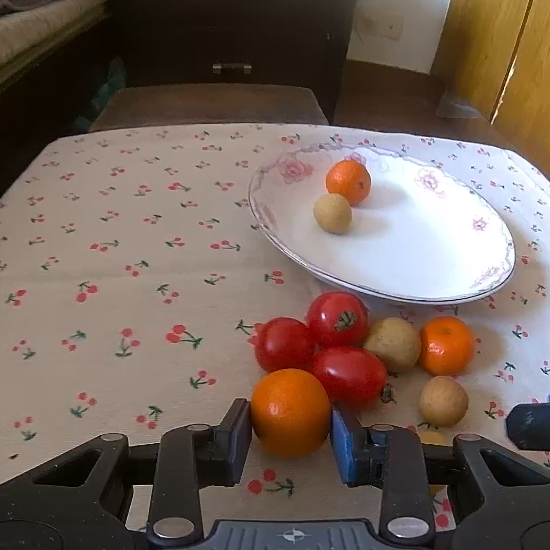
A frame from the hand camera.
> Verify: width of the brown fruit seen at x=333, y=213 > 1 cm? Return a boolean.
True
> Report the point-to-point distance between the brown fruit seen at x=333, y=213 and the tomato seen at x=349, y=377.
12.6 cm
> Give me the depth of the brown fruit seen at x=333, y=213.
25.7 cm
